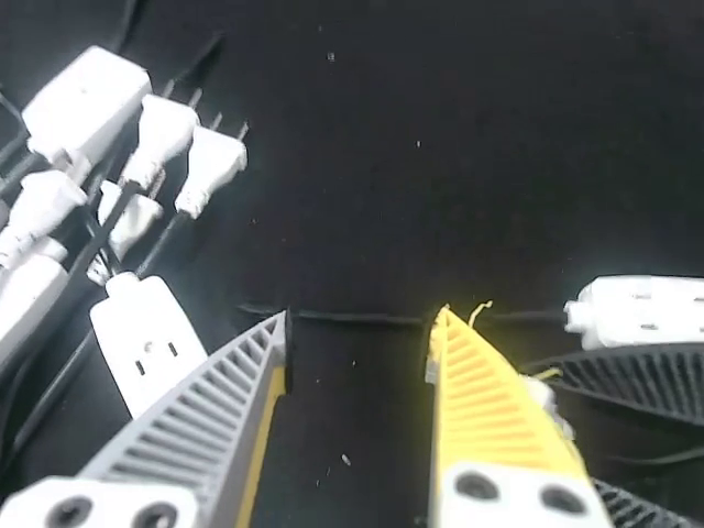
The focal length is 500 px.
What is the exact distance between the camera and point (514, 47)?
287 millimetres

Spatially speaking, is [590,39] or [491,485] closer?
[491,485]

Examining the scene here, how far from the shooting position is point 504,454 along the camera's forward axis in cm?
8.4

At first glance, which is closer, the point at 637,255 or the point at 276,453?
the point at 276,453

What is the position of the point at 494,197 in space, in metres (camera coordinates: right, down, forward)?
(0.074, -0.028, 0.240)

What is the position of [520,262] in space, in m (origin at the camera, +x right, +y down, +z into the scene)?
(0.081, 0.003, 0.225)

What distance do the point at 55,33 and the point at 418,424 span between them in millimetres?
277

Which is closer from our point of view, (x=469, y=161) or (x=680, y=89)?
(x=469, y=161)

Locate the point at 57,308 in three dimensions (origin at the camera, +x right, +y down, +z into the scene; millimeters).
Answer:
(-106, 20, 190)

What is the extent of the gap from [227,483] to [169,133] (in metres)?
0.171

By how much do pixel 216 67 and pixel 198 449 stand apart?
0.233 metres

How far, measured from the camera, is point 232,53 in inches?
10.81

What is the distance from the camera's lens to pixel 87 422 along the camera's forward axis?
0.602 ft

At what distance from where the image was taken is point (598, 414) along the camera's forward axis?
145mm

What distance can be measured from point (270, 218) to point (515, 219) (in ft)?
0.375

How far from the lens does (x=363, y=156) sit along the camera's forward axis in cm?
24.7

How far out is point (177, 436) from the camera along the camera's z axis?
0.280ft

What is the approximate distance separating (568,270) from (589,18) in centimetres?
17.5

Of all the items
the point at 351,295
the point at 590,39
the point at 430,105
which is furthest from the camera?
the point at 590,39

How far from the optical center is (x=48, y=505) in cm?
6.6

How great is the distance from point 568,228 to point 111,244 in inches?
7.89

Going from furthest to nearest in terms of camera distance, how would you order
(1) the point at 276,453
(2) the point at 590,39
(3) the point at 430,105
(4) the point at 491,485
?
(2) the point at 590,39
(3) the point at 430,105
(1) the point at 276,453
(4) the point at 491,485

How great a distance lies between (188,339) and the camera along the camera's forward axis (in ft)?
0.583
